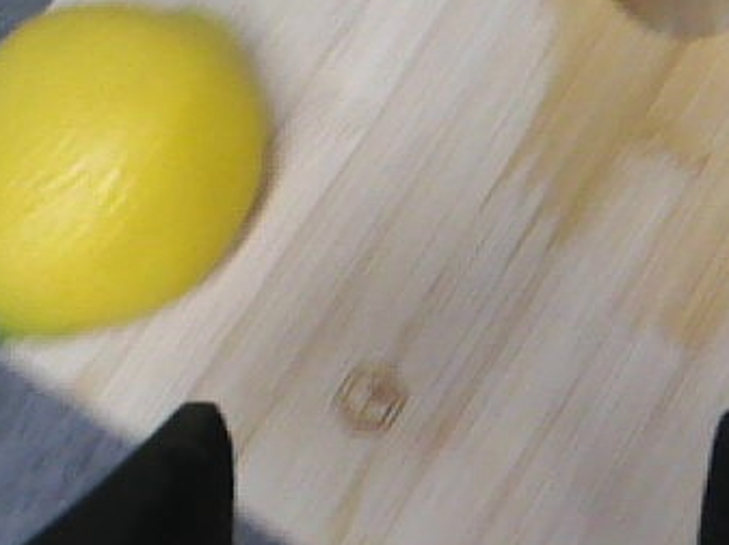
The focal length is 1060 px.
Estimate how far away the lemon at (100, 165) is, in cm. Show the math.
Real size ~ 6.8 cm
Endpoints: (81, 8), (120, 321)
Apparent size = sqrt((120 - 81)**2 + (321 - 8)**2) = 315 px
Depth = focal length * real size / apparent size = 1060 * 6.8 / 315 = 22.9 cm
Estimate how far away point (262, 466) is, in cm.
25.4
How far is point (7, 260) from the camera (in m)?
0.219
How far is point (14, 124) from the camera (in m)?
0.216
